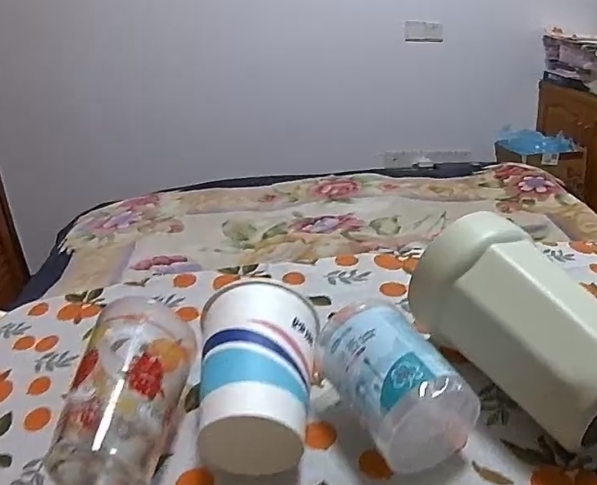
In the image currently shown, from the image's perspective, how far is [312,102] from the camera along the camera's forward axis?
7.041ft

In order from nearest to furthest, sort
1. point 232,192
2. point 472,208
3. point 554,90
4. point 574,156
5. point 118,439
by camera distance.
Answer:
point 118,439 < point 472,208 < point 232,192 < point 574,156 < point 554,90

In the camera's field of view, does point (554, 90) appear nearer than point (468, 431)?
No

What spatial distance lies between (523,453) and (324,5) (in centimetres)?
206.9

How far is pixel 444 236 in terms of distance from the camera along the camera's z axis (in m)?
0.284

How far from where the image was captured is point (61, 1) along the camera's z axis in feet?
5.869

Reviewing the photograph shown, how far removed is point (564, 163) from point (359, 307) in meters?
1.898

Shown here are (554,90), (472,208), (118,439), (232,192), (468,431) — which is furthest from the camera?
(554,90)

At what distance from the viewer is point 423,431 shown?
214 millimetres

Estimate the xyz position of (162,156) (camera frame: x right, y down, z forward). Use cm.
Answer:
(-59.5, -39.6, 215.5)

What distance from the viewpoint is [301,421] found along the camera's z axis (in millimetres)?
222

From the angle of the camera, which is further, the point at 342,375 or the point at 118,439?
the point at 342,375

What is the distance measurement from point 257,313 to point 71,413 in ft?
0.350

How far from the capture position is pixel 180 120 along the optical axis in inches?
82.70

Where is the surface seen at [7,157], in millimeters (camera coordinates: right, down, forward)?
(-1329, -458, 2030)

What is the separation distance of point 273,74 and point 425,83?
26.12 inches

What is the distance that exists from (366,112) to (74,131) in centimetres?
127.8

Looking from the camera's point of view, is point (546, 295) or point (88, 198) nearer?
point (546, 295)

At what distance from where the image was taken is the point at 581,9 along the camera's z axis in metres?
2.017

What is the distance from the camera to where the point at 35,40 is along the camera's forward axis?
1.839 m

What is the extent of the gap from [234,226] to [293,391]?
39.18 inches

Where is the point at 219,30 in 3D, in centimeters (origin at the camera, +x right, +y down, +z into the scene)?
(-34.2, -89.5, 196.4)

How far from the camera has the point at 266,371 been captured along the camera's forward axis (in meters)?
0.230
